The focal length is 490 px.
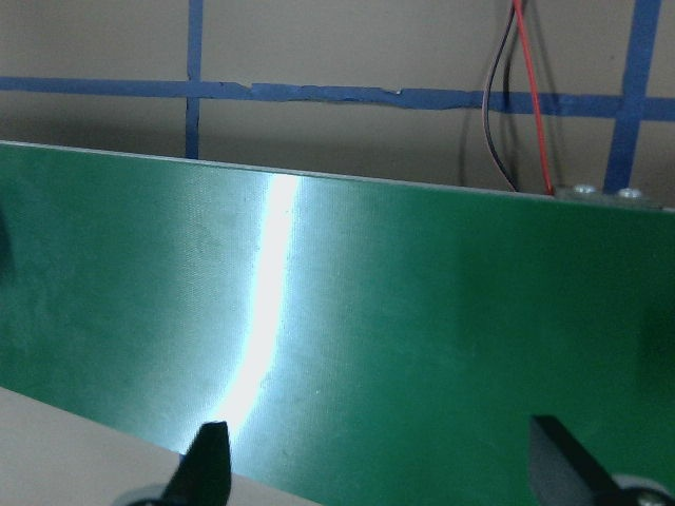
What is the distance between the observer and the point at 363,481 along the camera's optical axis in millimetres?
213

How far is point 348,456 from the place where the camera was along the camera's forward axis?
0.702 ft

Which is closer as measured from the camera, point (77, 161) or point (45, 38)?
point (77, 161)

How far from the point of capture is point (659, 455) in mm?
169

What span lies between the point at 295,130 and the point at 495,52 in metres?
0.11

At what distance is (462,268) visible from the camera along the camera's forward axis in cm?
18.5

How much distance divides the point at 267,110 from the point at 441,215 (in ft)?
0.47

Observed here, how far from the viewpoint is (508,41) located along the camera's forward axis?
23.0cm

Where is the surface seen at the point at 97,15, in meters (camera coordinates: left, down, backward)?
(0.159, -0.155, -0.317)

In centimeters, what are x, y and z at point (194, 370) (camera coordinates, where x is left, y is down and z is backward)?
(7.2, 5.8, -24.0)

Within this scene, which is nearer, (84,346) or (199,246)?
(199,246)

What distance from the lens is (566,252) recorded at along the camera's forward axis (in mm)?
170

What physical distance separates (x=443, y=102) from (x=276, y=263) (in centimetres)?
11.7

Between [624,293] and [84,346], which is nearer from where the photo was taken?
[624,293]

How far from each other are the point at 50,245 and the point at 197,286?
0.10 meters

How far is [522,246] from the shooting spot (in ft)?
0.57

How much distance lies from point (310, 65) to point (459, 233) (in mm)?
142

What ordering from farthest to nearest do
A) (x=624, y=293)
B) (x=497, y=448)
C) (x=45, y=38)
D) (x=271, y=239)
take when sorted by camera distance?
1. (x=45, y=38)
2. (x=271, y=239)
3. (x=497, y=448)
4. (x=624, y=293)

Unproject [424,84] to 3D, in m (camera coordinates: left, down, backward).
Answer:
(-0.042, -0.085, -0.248)

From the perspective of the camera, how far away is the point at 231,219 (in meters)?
0.22

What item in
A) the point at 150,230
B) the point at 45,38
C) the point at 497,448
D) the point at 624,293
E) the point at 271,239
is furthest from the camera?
the point at 45,38

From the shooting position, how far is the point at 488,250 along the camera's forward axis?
18.0cm

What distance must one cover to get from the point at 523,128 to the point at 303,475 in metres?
0.19
